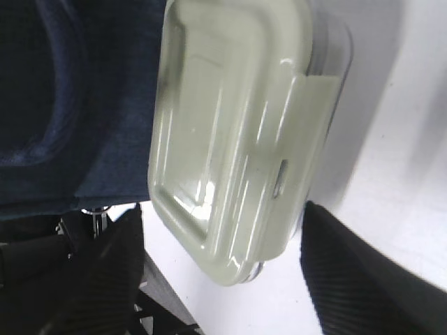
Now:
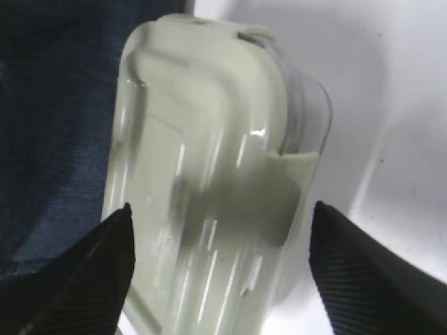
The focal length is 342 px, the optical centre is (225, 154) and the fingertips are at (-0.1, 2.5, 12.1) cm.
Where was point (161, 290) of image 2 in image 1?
[206, 201]
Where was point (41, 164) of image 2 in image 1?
[96, 111]
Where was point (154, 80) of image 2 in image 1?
[194, 22]
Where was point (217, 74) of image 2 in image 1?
[253, 10]
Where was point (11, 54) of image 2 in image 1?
[71, 12]
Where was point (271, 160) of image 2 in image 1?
[298, 80]
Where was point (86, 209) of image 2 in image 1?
[135, 153]
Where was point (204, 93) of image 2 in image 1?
[242, 28]
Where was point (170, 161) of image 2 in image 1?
[211, 94]
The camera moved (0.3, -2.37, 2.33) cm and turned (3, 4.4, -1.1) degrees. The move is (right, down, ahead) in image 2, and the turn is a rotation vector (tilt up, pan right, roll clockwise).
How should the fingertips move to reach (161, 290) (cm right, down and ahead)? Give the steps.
Match in image 1: (206, 201)
Lens distortion: small
Without the rotation = (206, 201) rotated by (-3, -4.4, 1.1) degrees = (178, 219)
Disparity in y = 219 - 290 = -71 px
Pixels from centre = 219 - 154 = 65 px
Depth = (focal length * move down - pixels from centre * move ahead) / disparity = (342 * (-2.37) - 65 * 2.33) / (-71) = (-810.54 - 151.45) / (-71) = -961.99 / (-71) = 13.5 cm
Right of the camera = (x - centre x) * depth / focal length = (161 - 225) * 13.5 / 342 = -2.5 cm
Down from the camera = (y - centre y) * depth / focal length = (290 - 154) * 13.5 / 342 = 5.4 cm
From the fingertips = (right, down, depth) - fingertips = (-2.5, 5.4, 13.5) - (-0.1, 2.5, 12.1) = (-2.4, 2.9, 1.4) cm
Between the fingers? no
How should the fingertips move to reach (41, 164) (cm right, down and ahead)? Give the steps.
Match in image 1: (96, 111)
Lens distortion: small
Without the rotation = (96, 111) rotated by (-3, -4.4, 1.1) degrees = (67, 125)
Disparity in y = 125 - 164 = -39 px
Pixels from centre = 125 - 154 = -29 px
Depth = (focal length * move down - pixels from centre * move ahead) / disparity = (342 * (-2.37) - (-29) * 2.33) / (-39) = (-810.54 - (-67.57)) / (-39) = -742.97 / (-39) = 19.1 cm
Right of the camera ≈ -10.1 cm
Down from the camera ≈ 0.5 cm
From the fingertips = (right, down, depth) - fingertips = (-10.1, 0.5, 19.1) - (-0.1, 2.5, 12.1) = (-10.0, -2.0, 7.0) cm
Between the fingers? no
